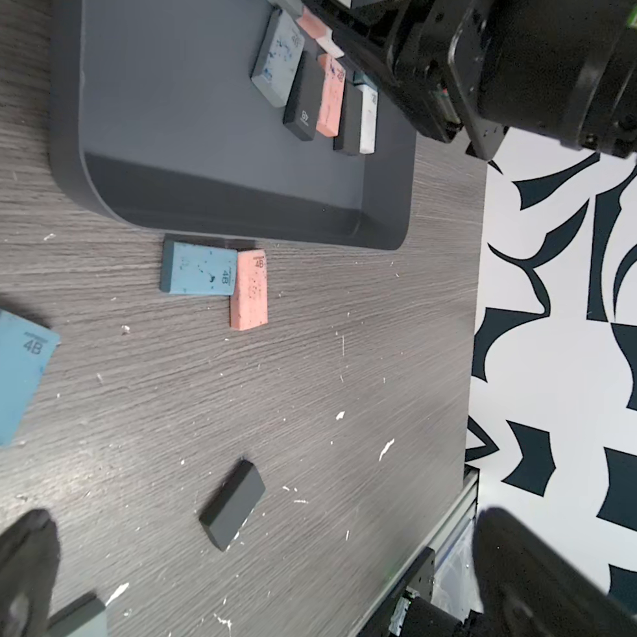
In this shot, which object is farther from the gripper's fingertips, the pink eraser at pixel (248, 306) or the small light-blue eraser at pixel (1, 373)?

The pink eraser.

Direction check: does moving the small light-blue eraser at pixel (1, 373) to the black eraser at pixel (239, 495) mean going left or right in the image?

Right.

Does the small light-blue eraser at pixel (1, 373) lie closer to the camera than the black eraser at pixel (239, 495), or farther from it?

Closer.

can you tell me if the black eraser at pixel (239, 495) is down or up from the small light-blue eraser at pixel (1, 373) in the picture?

Down.

